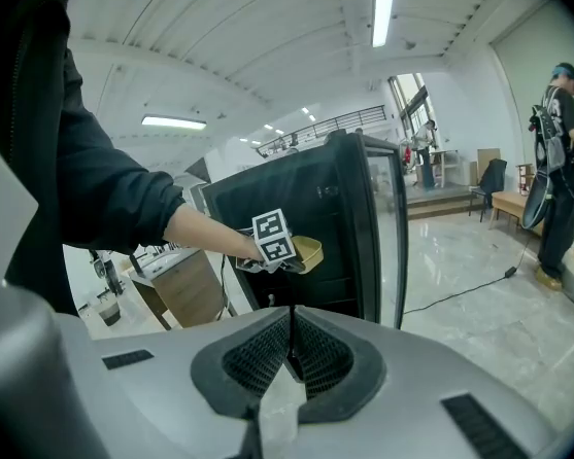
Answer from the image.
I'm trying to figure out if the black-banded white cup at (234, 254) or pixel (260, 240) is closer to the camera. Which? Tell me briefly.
I'd need a view that shows the black-banded white cup, and this one doesn't.

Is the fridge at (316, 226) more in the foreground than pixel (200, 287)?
Yes.

